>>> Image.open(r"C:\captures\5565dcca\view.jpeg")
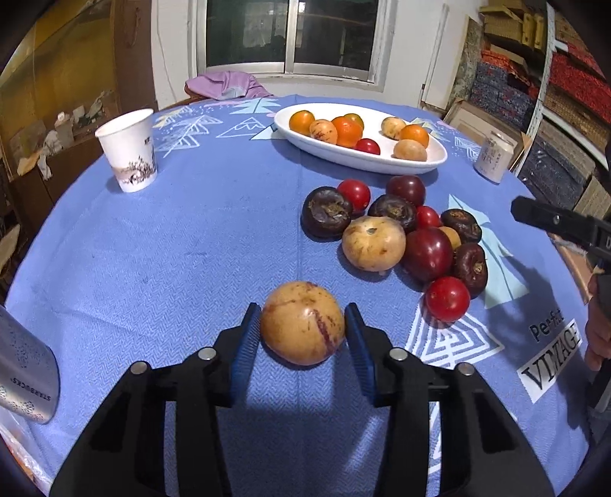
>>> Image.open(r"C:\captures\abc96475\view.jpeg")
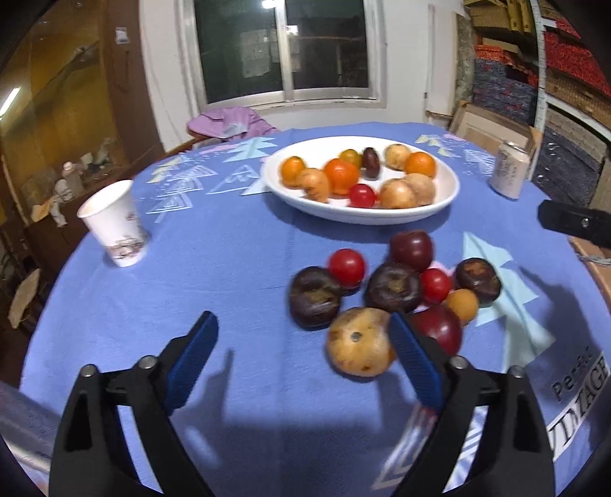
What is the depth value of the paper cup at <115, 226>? ~0.188 metres
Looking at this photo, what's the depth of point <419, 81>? ~1.045 metres
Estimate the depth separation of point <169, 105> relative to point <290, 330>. ~0.847 metres
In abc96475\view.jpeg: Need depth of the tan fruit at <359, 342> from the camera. ~0.118 metres
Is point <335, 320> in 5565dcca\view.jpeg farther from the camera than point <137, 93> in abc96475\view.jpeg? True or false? False
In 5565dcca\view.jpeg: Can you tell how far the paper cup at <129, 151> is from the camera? ~0.182 metres
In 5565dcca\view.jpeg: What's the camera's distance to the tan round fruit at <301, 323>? ~0.101 metres
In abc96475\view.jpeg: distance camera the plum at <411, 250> ~0.164 metres
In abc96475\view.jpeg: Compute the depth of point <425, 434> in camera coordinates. ~0.092 metres
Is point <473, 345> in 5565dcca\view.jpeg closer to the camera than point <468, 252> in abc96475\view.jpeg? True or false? True
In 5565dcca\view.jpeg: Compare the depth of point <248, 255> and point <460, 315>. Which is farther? Point <248, 255>
